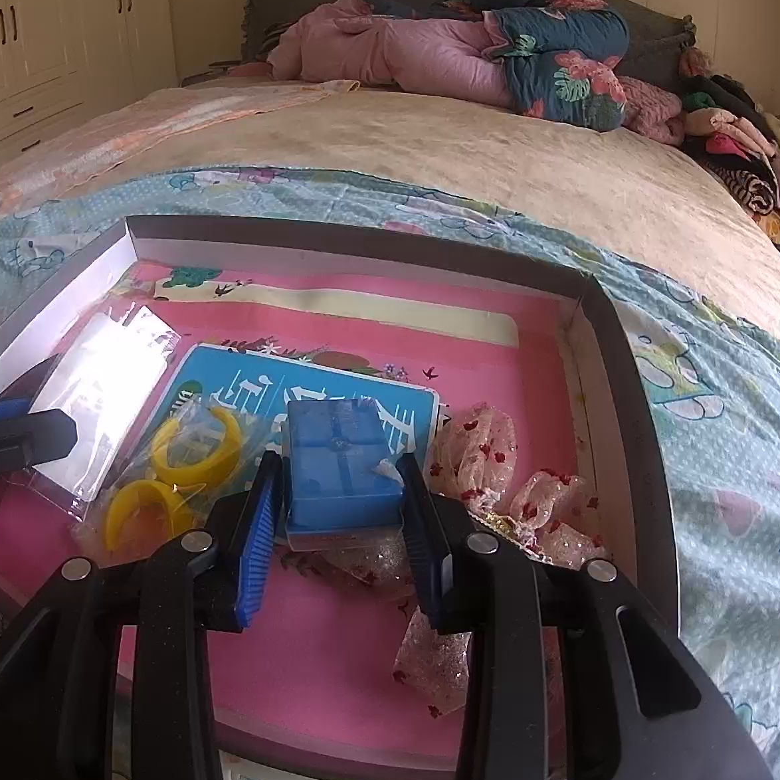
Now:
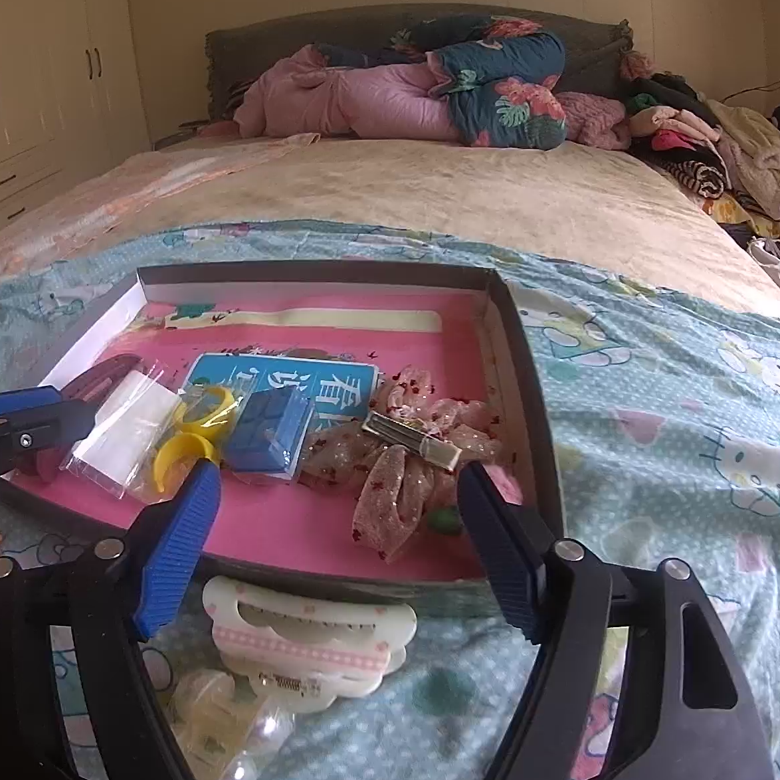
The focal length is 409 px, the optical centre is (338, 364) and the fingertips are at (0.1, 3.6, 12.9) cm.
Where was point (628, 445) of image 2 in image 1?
[721, 537]
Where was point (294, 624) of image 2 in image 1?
out of view
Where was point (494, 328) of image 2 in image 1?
[586, 353]
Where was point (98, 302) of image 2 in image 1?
[78, 256]
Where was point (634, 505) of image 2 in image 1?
[721, 624]
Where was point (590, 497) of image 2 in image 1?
[686, 620]
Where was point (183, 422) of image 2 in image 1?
[164, 460]
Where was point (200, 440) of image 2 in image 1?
[166, 499]
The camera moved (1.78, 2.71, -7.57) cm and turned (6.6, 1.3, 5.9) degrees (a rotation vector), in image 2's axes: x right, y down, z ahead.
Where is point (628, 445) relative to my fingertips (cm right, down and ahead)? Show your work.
Match in image 1: (721, 537)
Lens distortion: too large to triangulate
Depth by eye: about 17.7 cm
Right of the camera: about 15.7 cm
Down from the camera: about 4.4 cm
Offset = (right, down, depth) - fingertips = (15.7, 4.4, 17.7) - (0.1, 3.6, 12.9) = (15.6, 0.8, 4.8) cm
Would closing now pinch that exact spot? no
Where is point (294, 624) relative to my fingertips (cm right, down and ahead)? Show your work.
Match in image 1: out of view, so can't triangulate
Depth by eye: about 11.6 cm
Right of the camera: about -1.5 cm
Down from the camera: about 8.7 cm
Offset = (right, down, depth) - fingertips = (-1.5, 8.7, 11.6) - (0.1, 3.6, 12.9) = (-1.6, 5.1, -1.3) cm
Would closing now pinch that exact spot? no
